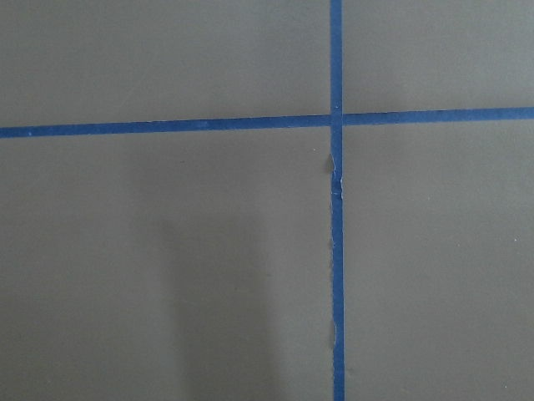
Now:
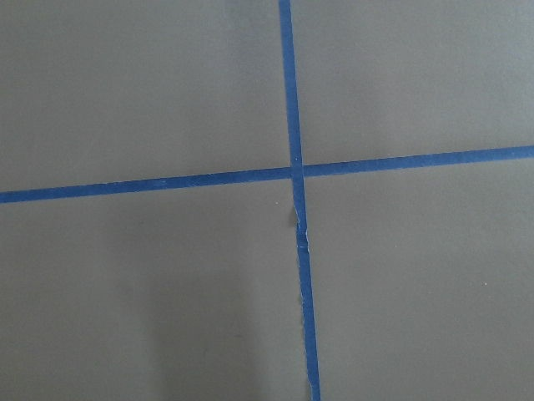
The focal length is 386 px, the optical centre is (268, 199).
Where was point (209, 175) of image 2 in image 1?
[249, 118]
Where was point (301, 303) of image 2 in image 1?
[332, 248]
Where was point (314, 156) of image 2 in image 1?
[354, 105]
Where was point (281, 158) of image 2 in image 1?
[321, 105]
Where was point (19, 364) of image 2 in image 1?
[61, 289]
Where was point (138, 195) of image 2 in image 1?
[181, 135]
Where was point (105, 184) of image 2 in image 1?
[149, 122]
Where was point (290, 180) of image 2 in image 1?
[329, 127]
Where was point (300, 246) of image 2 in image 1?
[334, 193]
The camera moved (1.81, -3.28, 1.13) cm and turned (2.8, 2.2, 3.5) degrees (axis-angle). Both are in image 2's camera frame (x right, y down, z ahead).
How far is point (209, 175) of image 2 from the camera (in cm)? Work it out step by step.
Match in image 1: (249, 118)
Lens distortion: small
Corrected for the turn = (249, 118) rotated by (-2.8, -2.2, -3.5) degrees = (230, 139)
Shift in y = 139 - 175 = -36 px
Pixels from centre = 139 - 199 = -60 px
Depth = (focal length × move down - pixels from centre × move ahead) / shift = (386 × (-3.28) - (-60) × 1.13) / (-36) = (-1266.08 - (-67.8)) / (-36) = -1198.28 / (-36) = 33.3 cm
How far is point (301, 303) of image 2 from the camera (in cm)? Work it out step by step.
Match in image 1: (332, 248)
Lens distortion: small
Corrected for the turn = (332, 248) rotated by (-2.8, -2.2, -3.5) degrees = (321, 263)
Shift in y = 263 - 303 = -40 px
Pixels from centre = 263 - 199 = 64 px
Depth = (focal length × move down - pixels from centre × move ahead) / shift = (386 × (-3.28) - 64 × 1.13) / (-40) = (-1266.08 - 72.32) / (-40) = -1338.4 / (-40) = 33.5 cm
